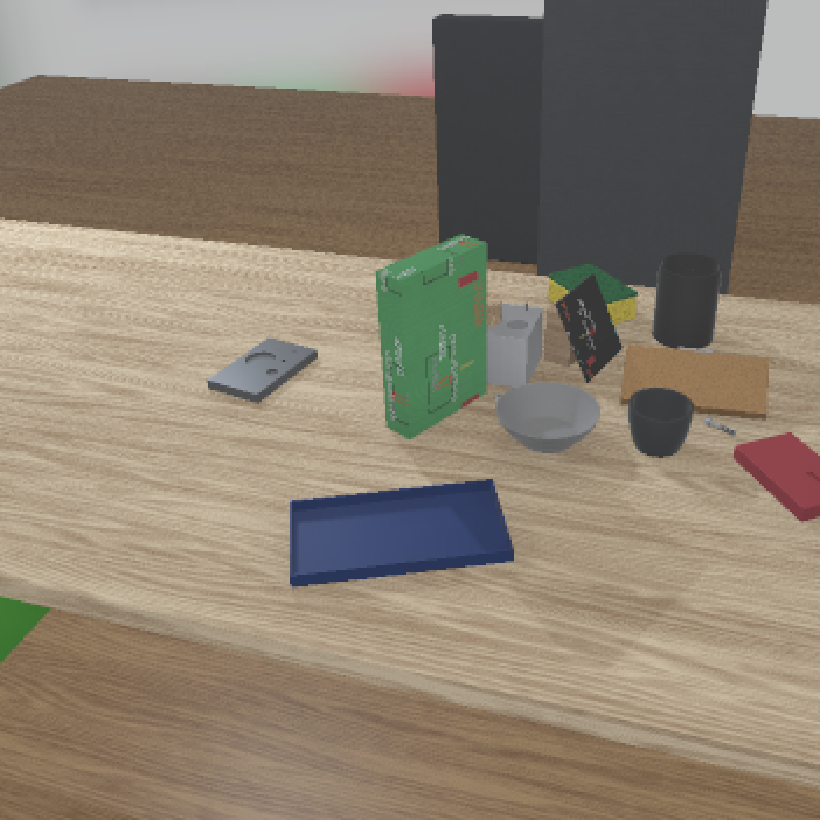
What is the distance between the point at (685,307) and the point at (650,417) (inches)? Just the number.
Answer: 7.9
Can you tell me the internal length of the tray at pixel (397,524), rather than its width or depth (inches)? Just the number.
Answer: 7.9
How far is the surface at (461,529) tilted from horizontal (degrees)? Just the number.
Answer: 0
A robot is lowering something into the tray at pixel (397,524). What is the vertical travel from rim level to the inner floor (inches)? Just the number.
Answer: 0.5
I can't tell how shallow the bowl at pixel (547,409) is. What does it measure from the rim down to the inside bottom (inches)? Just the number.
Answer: 1.3
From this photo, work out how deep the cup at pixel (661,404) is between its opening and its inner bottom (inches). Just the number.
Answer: 1.8
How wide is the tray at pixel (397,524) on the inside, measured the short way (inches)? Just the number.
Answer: 4.1
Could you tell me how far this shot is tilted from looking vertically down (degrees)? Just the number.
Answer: 57
